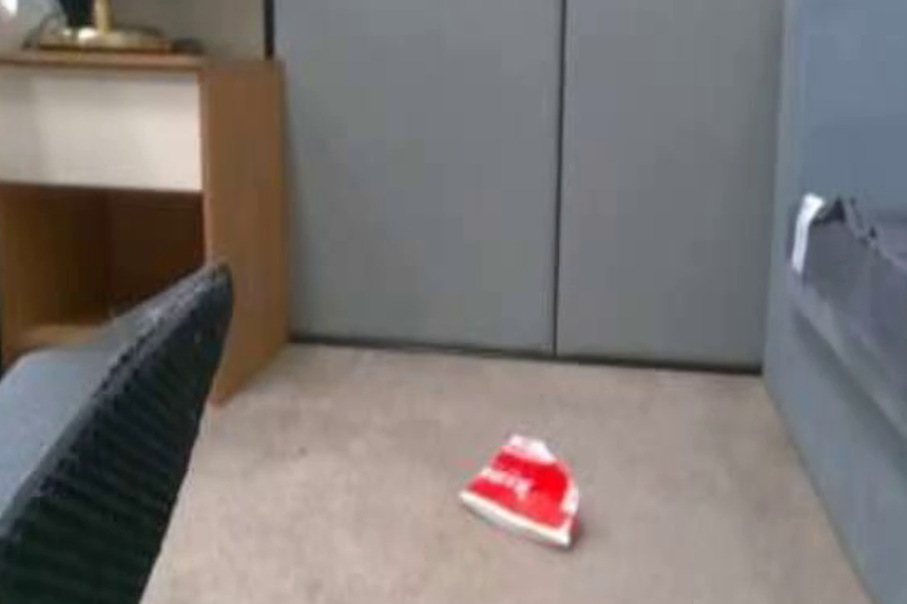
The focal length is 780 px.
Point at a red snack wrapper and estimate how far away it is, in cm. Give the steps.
Pixel: (526, 495)
Endpoints: (486, 466), (575, 511)
Span in the image = √((575 − 486)² + (511 − 466)²) = 100 px
Physical span ≈ 13.1 cm
Depth = focal length × physical span ÷ span in the image = 780 × 13.1 ÷ 100 = 102.2 cm
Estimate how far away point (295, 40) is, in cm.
151.8
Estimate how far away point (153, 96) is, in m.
1.222
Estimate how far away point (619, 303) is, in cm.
153.6
